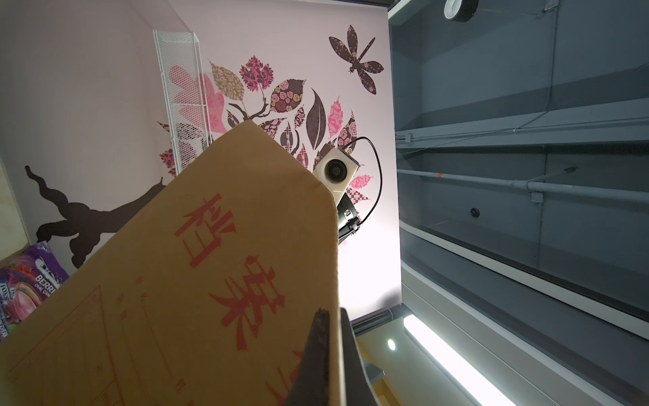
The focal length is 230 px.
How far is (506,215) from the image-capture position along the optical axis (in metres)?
2.382

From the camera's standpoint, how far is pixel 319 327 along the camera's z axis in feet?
0.264

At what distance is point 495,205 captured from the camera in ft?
8.115

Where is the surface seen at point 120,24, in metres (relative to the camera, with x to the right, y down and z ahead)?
(-0.456, -0.353, 0.501)

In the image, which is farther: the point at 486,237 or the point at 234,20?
the point at 486,237

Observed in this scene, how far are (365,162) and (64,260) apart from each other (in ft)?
2.691

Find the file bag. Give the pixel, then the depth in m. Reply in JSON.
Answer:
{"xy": [196, 281], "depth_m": 0.115}

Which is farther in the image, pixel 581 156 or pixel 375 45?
pixel 581 156

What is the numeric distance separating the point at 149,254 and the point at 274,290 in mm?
81

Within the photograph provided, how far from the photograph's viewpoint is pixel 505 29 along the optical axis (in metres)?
2.146

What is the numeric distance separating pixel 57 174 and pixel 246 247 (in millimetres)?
672

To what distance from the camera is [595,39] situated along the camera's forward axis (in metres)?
1.646

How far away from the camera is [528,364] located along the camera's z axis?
158.9 centimetres

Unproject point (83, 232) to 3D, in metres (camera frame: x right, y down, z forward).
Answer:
(-0.572, 0.083, 0.534)

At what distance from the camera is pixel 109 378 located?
0.106m

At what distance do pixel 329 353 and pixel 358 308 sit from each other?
2.844 ft

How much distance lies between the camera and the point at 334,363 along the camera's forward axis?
6.6cm

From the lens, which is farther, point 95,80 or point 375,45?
point 375,45
